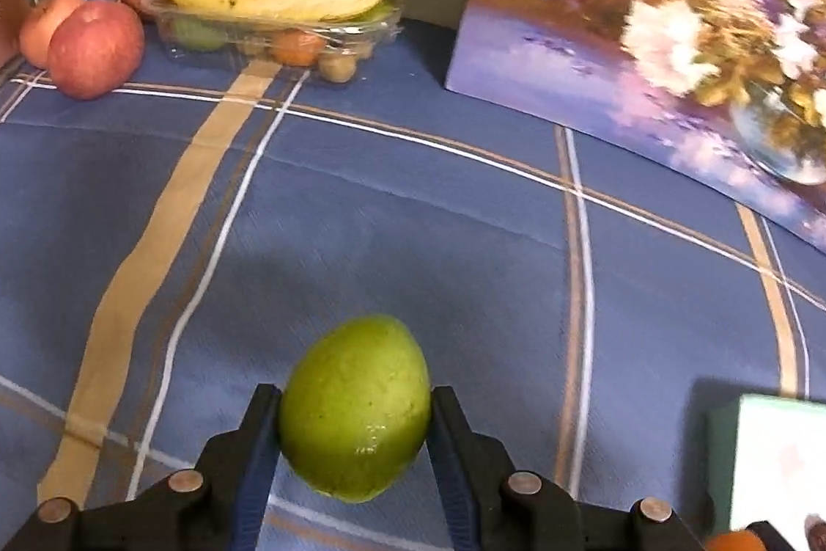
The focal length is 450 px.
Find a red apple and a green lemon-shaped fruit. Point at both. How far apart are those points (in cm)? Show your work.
Red apple: at (94, 50), depth: about 24.6 cm
Green lemon-shaped fruit: at (355, 404), depth: about 10.1 cm
Offset across the image: about 25.6 cm
Depth offset = 24.6 - 10.1 = 14.5 cm
Straight-line distance = sqrt(offset across the image^2 + depth offset^2) = sqrt(25.6^2 + 14.5^2) = 29.4 cm
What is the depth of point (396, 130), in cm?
27.7
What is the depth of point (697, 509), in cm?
17.3
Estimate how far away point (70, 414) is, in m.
0.177
